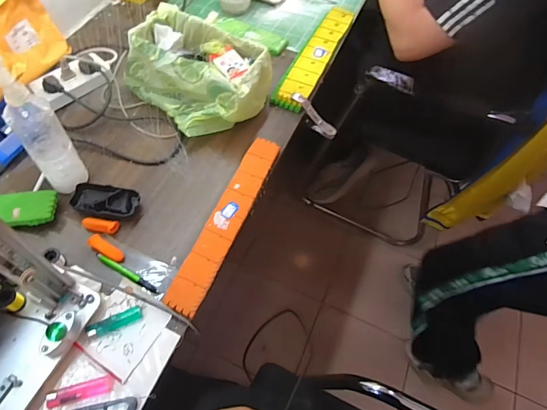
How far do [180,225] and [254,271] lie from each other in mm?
793

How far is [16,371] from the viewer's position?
0.437m

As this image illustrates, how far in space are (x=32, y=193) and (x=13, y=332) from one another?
0.222 metres

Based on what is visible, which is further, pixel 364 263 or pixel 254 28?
pixel 364 263

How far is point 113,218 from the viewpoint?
57.8 centimetres

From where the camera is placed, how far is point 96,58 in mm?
732

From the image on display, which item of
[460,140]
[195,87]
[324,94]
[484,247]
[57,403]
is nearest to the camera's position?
[57,403]

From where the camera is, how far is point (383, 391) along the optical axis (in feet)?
1.852

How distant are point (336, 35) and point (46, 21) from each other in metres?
0.641

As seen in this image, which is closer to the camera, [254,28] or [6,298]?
[6,298]

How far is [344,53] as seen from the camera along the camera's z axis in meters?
1.128

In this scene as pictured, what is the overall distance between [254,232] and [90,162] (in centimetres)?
79.4

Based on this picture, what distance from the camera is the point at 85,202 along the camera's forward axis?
1.881 ft

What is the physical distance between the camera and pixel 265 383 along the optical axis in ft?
2.144

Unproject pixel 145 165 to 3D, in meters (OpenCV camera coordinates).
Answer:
(-0.240, -0.073, 0.646)

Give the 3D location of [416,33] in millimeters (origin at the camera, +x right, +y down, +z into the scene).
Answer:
(276, -338, 741)

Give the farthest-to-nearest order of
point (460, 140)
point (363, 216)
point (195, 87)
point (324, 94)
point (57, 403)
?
point (363, 216)
point (324, 94)
point (460, 140)
point (195, 87)
point (57, 403)

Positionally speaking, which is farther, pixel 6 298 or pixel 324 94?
pixel 324 94

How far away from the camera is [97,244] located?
541 mm

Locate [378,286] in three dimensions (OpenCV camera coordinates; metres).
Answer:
(0.338, 0.268, 1.242)

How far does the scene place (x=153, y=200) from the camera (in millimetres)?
610

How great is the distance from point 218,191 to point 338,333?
75.5 cm

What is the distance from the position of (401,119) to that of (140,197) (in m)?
0.743
